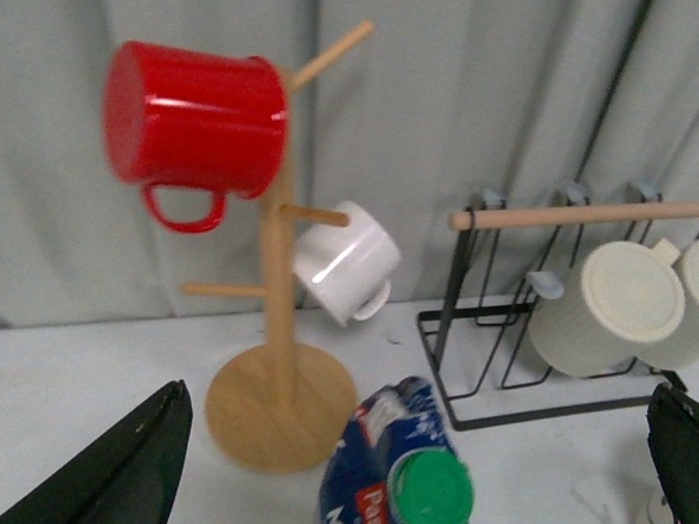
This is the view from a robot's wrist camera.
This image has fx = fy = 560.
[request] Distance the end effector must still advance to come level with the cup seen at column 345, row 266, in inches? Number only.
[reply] 10.0
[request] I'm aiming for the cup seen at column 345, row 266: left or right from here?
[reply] left
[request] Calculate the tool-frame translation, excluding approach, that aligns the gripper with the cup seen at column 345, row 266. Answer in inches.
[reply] 0.7 left, 4.7 down
